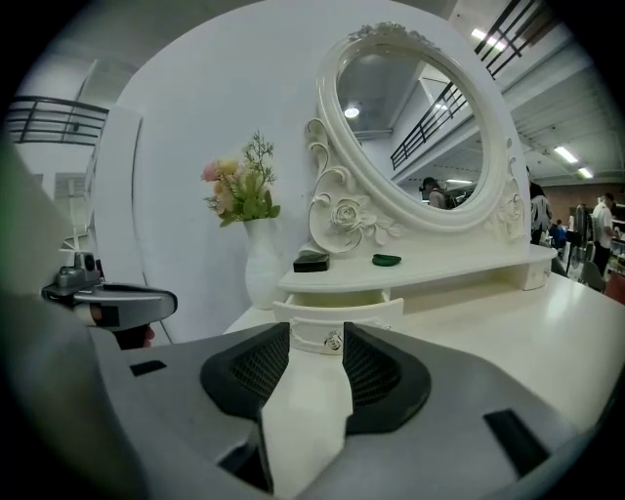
Prompt: What distance separates the surface at (229, 188) from the spot near (337, 312)? A rough figure will do.
Response: about 26 centimeters

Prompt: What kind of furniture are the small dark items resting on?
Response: A white dressing table.

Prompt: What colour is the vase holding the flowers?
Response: White.

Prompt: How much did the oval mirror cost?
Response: I can't tell the mirror's price from what I see.

Prompt: Tell me the distance between the camera and the surface at (379, 270). A rough figure will do.
Response: about 23 centimeters

Prompt: what depth is the surface at (300, 308) at
A rough figure will do.
Response: about 18 centimeters

Prompt: If you measured from the camera, would the spot near (337, 312) or the surface at (219, 315) be closer?
Response: the spot near (337, 312)

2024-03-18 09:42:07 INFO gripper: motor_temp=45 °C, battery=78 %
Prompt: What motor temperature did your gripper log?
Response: My gripper logged a motor temperature of 45 °C.

